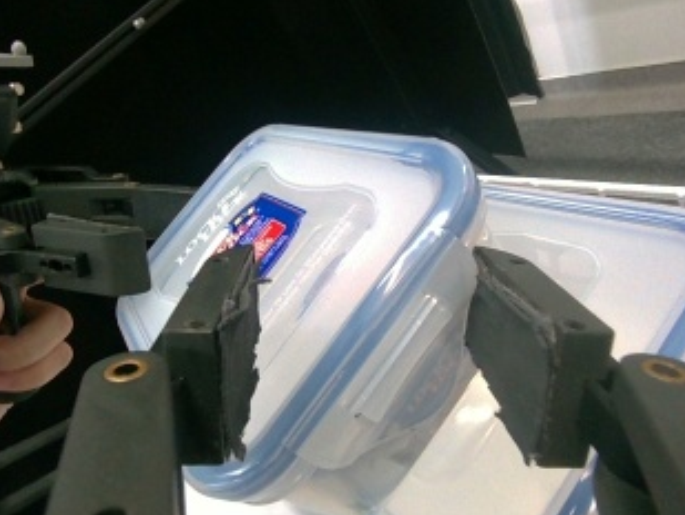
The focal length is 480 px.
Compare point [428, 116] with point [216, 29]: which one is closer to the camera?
The closer one is point [216, 29].

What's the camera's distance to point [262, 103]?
Depth: 1.19 m.

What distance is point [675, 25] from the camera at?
Point [675, 25] sits about 1.41 m away.

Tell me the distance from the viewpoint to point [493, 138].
Close to 1.44 m.

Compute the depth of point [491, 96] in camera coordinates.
Estimated at 1.33 m.

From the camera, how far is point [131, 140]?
I'd estimate 1.03 m.

